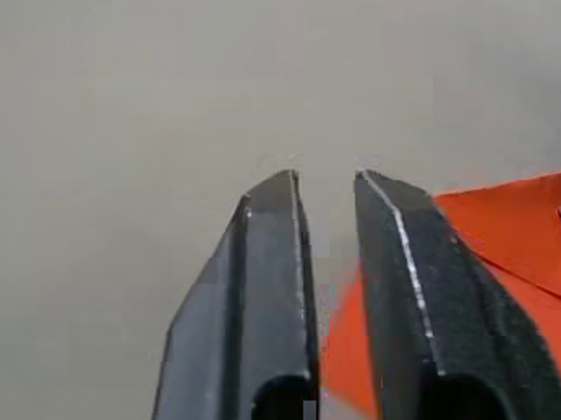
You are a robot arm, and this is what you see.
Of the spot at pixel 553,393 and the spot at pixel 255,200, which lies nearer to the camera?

the spot at pixel 553,393

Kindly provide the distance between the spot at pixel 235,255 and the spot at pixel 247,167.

10.2 centimeters

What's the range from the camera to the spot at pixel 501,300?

6.9 centimeters

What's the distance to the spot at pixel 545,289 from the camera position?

17.0 centimeters

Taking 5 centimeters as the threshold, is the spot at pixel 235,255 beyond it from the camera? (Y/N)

Y

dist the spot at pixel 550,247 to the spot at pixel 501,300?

12.0 centimeters

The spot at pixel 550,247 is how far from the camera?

17.7 centimeters

